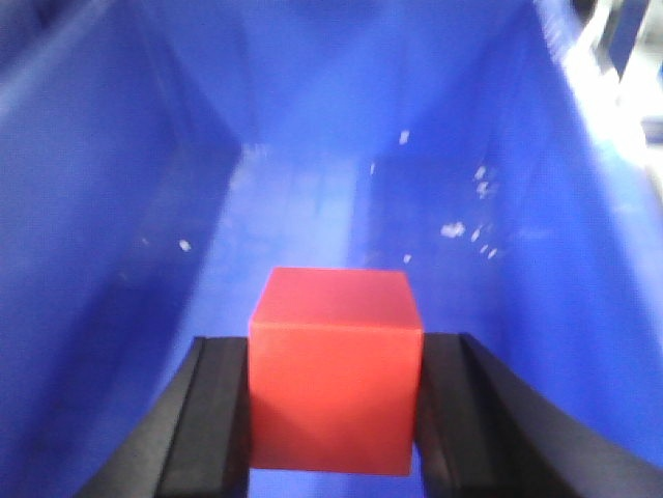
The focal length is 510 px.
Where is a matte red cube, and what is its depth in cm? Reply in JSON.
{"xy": [337, 334], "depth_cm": 9.9}
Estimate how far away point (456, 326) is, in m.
0.385
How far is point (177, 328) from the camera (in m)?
0.385
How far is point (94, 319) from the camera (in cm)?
39.0
